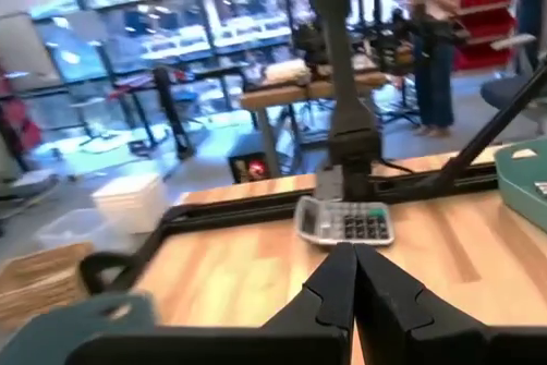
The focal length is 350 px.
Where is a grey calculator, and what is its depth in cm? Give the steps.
Location: (332, 222)
Opposite edges: (294, 220), (390, 222)
Span in the image = √((390 − 294)² + (222 − 220)²) = 96 px
True span ≈ 15.0 cm
Depth = focal length × true span / span in the image = 350 × 15.0 / 96 = 54.7 cm
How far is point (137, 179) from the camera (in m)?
2.619
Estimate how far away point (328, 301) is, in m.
0.068
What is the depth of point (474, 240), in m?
0.498
